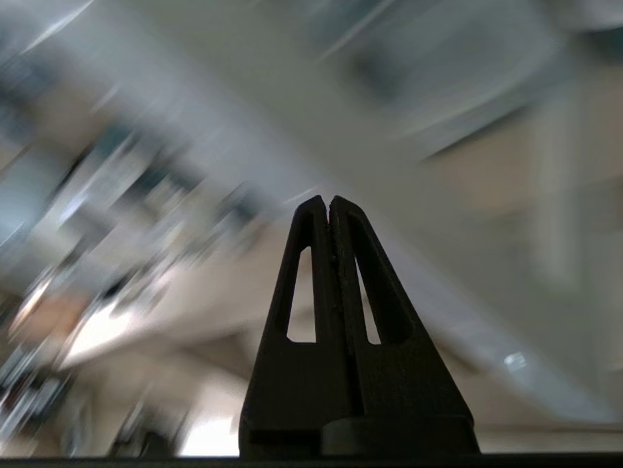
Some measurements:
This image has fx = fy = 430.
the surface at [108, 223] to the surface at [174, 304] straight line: 0.375 m
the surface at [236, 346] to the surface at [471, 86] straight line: 1.236 m
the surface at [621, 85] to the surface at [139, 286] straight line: 1.452 m
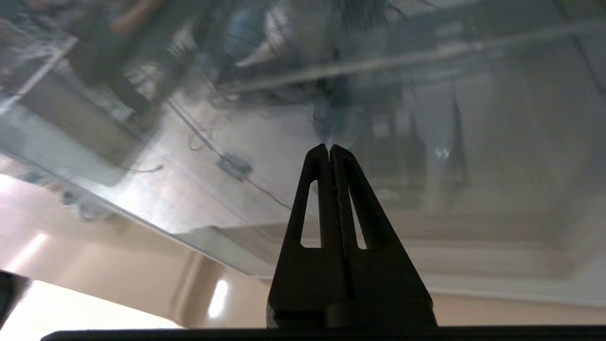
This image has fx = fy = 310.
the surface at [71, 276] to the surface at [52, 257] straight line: 0.089 m
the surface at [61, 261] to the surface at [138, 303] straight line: 0.244 m
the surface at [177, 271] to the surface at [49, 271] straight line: 0.316 m
